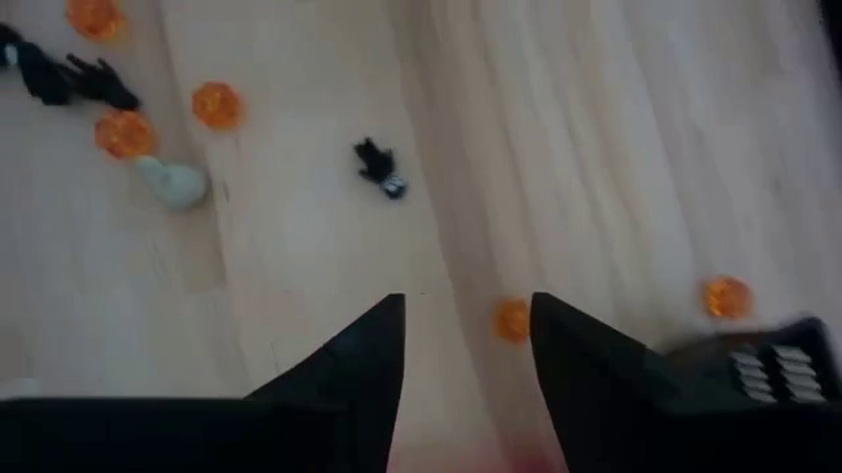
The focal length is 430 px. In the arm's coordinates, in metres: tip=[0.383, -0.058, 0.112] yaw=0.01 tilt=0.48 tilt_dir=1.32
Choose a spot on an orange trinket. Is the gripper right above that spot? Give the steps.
Orange trinket: at (511, 319)
Going straight down, the gripper lands at: (410, 297)
Offset right in the image ≈ 0.055 m
Offset up in the image ≈ -0.012 m
Image right, in the arm's axes = (cos(yaw), sin(yaw)) = (cos(0.01), sin(0.01)) = (1.000, 0.010)
Image up, in the arm's axes = (-sin(yaw), cos(yaw)) = (-0.010, 1.000)
Move = offset right × image right + offset up × image up = 0.055 × (1.000, 0.010) + (-0.012) × (-0.010, 1.000) = (0.055, -0.011) m
New position = tip + move = (0.383, -0.058) + (0.055, -0.011) = (0.438, -0.069) m
Length of the move = √(0.055² + (-0.011)²) = 0.056 m
Lined up (within 0.02 m)? 0.056 ≥ 0.02, so no
